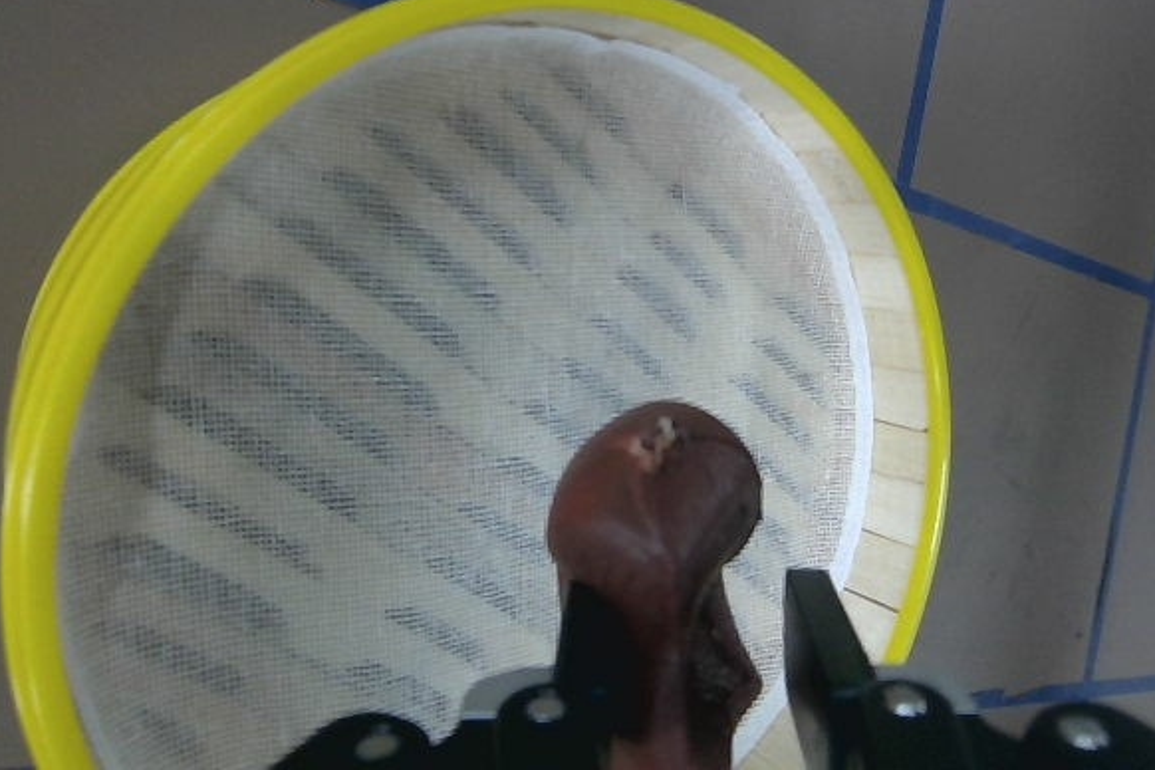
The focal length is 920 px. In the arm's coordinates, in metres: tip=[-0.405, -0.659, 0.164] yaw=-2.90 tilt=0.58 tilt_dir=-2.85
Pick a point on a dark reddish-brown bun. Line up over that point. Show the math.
Dark reddish-brown bun: at (653, 542)
Where the gripper would land: (699, 626)
Offset right in the image: about -0.018 m
Offset up in the image: about 0.022 m
Image right, in the arm's axes = (cos(yaw), sin(yaw)) = (cos(-2.90), sin(-2.90)) = (-0.971, -0.239)
Image up, in the arm's axes = (-sin(yaw), cos(yaw)) = (0.239, -0.971)
Move = offset right * image right + offset up * image up = -0.018 * (-0.971, -0.239) + 0.022 * (0.239, -0.971) = (0.023, -0.017) m
New position = tip + move = (-0.405, -0.659) + (0.023, -0.017) = (-0.382, -0.676) m
Length of the move = sqrt(0.023^2 + (-0.017)^2) = 0.029 m
Lined up already (within 0.02 m)? 0.029 >= 0.02, so no
